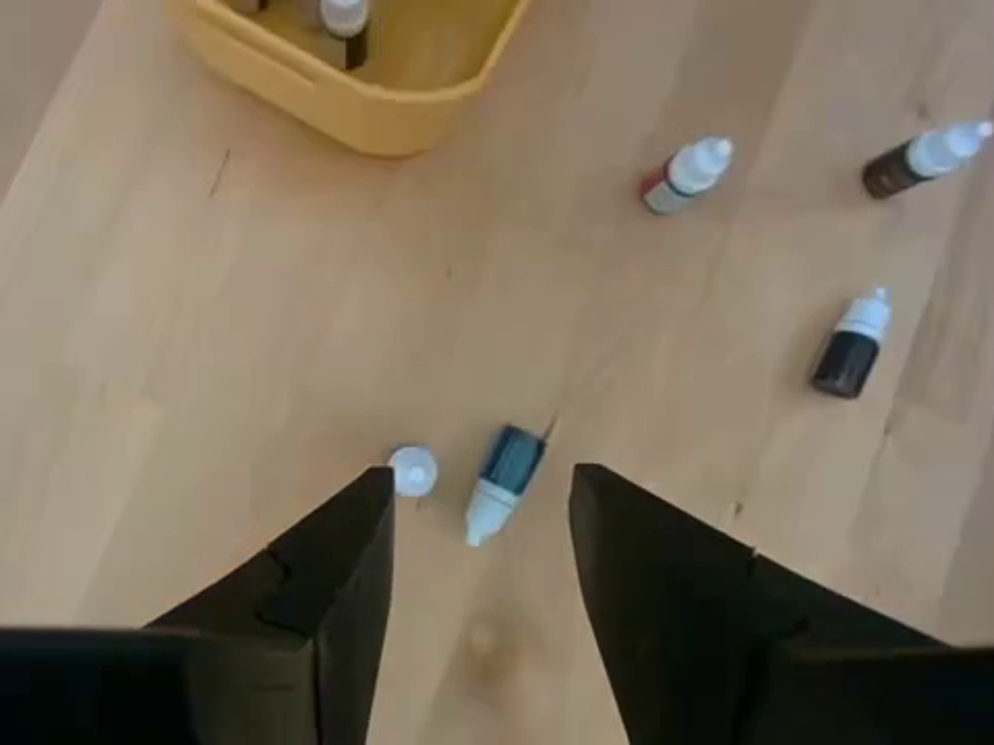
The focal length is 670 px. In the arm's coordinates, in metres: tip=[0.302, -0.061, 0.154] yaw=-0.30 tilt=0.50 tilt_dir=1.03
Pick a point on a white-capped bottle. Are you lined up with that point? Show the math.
White-capped bottle: pixel (692, 172)
Where the gripper would land: (378, 479)
Gap right in the picture ≈ 0.116 m
Gap up in the picture ≈ 0.115 m
Picture right, in the arm's axes = (cos(yaw), sin(yaw)) = (cos(-0.30), sin(-0.30)) = (0.955, -0.296)
Picture up, in the arm's axes = (-sin(yaw), cos(yaw)) = (0.296, 0.955)
Move = gap right * picture right + gap up * picture up = 0.116 * (0.955, -0.296) + 0.115 * (0.296, 0.955) = (0.145, 0.075) m
Goal = tip + move = (0.302, -0.061) + (0.145, 0.075) = (0.447, 0.014) m
Distance to move = sqrt(0.145^2 + 0.075^2) = 0.163 m
Lined up (within 0.02 m)? 0.163 >= 0.02, so no
